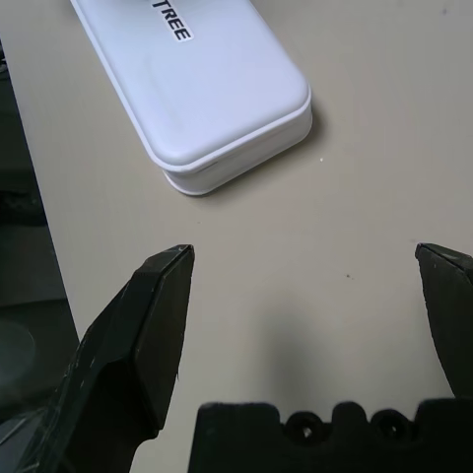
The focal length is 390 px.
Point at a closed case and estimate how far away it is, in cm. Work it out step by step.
Pixel: (212, 89)
Edge pixels: (124, 104), (270, 29)
Apparent span = √((270 - 124)² + (104 - 29)²) = 164 px
Actual span ≈ 8.8 cm
Distance = focal length × actual span / apparent span = 390 × 8.8 / 164 = 20.9 cm
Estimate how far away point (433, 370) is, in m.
0.169
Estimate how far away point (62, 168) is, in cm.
22.6
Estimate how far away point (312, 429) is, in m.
0.062
